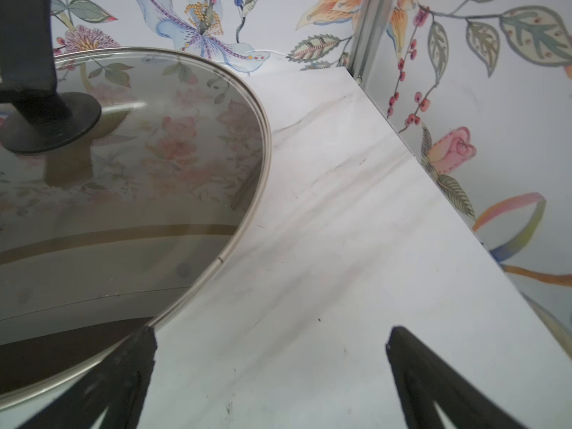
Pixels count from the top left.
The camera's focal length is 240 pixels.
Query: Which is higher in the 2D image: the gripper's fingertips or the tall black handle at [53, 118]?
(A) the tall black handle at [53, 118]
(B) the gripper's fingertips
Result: (A) the tall black handle at [53, 118]
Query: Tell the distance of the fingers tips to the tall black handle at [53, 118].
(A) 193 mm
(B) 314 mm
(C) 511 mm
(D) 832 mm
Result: (A) 193 mm
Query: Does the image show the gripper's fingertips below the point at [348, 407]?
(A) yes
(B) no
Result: (B) no
